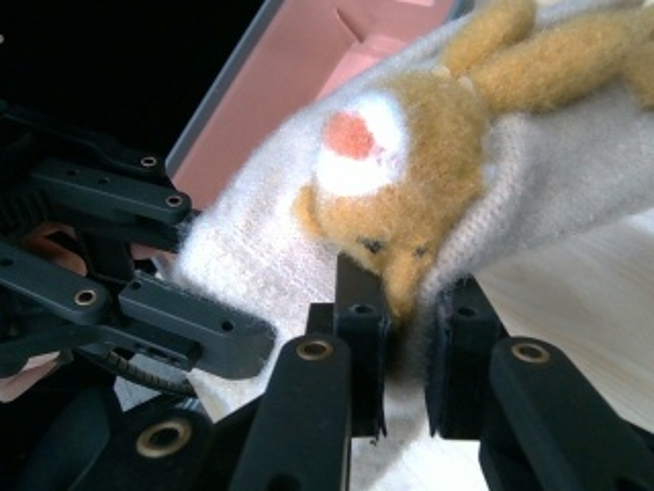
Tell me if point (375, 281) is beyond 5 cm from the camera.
Yes
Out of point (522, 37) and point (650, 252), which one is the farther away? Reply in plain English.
Of the two, point (522, 37) and point (650, 252), the farther is point (650, 252).
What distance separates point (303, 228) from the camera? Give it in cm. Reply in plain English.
Point (303, 228) lies at roughly 10.5 cm from the camera.
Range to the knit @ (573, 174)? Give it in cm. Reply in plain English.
From the viewpoint of this photo, the knit @ (573, 174) is 8.8 cm away.
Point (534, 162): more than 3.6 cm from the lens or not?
Yes
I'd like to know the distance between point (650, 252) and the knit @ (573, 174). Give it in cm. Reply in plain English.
The straight-line distance between point (650, 252) and the knit @ (573, 174) is 17.4 cm.
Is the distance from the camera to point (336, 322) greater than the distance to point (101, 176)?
No
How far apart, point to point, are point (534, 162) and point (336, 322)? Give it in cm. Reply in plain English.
In the real scene, point (534, 162) and point (336, 322) are separated by 4.9 cm, point to point.
